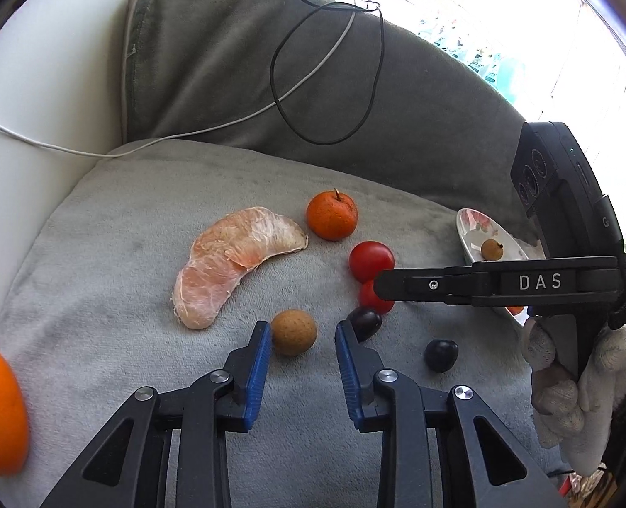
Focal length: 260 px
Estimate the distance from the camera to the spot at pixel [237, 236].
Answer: about 149mm
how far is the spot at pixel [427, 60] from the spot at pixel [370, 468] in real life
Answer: about 352mm
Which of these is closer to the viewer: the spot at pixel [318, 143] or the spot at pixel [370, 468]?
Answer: the spot at pixel [370, 468]
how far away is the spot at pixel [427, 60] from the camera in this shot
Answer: about 198mm
